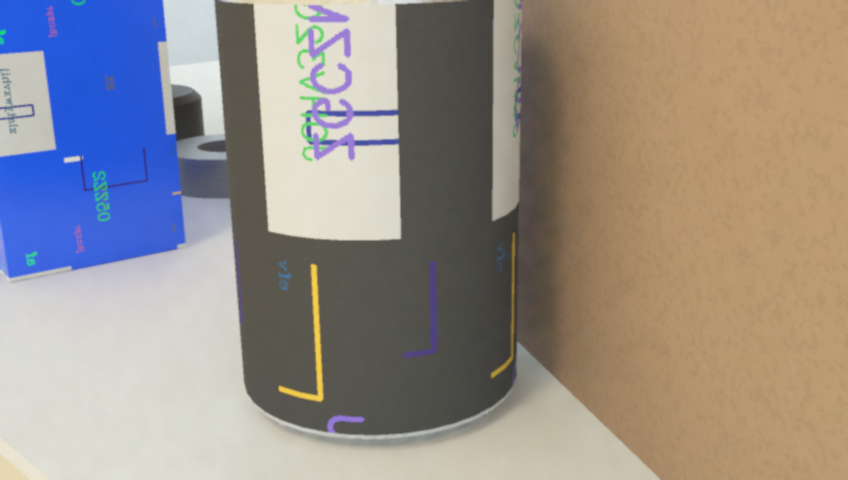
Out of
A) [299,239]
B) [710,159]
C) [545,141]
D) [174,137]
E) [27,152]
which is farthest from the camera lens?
[174,137]

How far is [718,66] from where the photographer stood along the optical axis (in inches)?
7.20

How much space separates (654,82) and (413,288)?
70 mm

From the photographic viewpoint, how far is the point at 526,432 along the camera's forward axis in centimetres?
24.2

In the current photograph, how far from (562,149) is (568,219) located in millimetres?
18

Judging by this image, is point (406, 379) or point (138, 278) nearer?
point (406, 379)

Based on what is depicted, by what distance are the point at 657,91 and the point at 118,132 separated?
0.749 ft

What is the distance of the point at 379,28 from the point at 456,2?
0.018 m

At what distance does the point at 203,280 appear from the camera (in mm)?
354

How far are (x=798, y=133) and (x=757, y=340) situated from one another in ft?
0.132

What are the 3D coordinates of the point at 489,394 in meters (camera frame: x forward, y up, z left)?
(0.243, -0.039, -0.016)

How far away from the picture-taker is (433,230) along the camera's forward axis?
0.220 meters

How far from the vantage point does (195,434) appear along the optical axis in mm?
244

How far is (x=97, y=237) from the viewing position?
368 mm

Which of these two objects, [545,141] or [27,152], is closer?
[545,141]

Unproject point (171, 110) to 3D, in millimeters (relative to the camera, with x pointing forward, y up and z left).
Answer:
(374, 50, 97)

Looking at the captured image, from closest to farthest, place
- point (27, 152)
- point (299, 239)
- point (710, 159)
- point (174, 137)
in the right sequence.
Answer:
1. point (710, 159)
2. point (299, 239)
3. point (27, 152)
4. point (174, 137)

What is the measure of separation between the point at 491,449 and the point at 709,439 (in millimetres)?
56

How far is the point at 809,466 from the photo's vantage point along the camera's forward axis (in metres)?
0.169

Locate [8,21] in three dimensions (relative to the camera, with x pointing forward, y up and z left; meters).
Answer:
(0.332, 0.075, 0.142)

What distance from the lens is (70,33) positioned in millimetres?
345

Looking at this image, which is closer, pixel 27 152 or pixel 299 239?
pixel 299 239

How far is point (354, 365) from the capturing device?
227 mm
